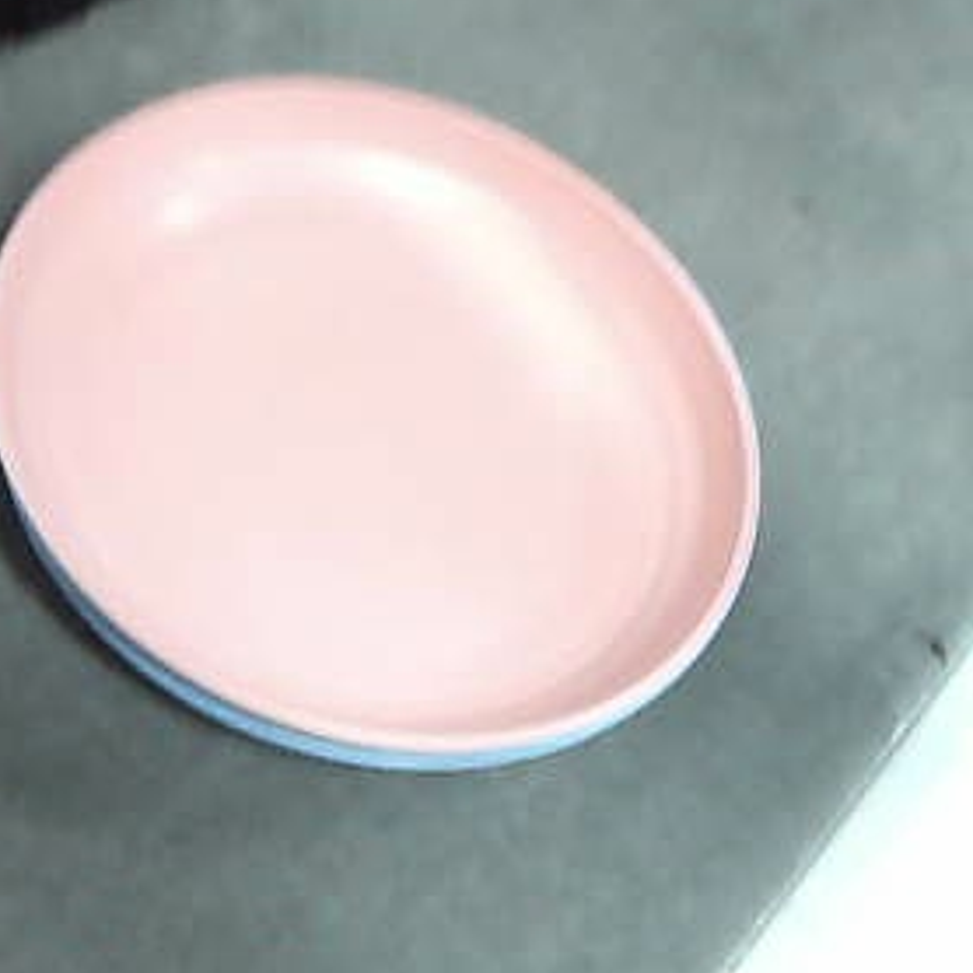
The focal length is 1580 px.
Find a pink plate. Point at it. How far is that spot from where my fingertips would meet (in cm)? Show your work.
Where the fingertips would meet: pixel (568, 720), depth: about 12.3 cm
Pink plate: pixel (376, 425), depth: about 42.9 cm
Ahead = object depth - fingertip depth = 42.9 - 12.3 = 30.6 cm
Right of the fingertips: about -5.0 cm
Down from the fingertips: about -0.6 cm
Straight-line distance = sqrt(ahead^2 + right^2 + down^2) = sqrt(30.6^2 + (-5.0)^2 + (-0.6)^2) = 31.0 cm
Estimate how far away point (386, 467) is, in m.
0.423
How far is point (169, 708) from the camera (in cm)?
37.6
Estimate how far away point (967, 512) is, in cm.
48.7
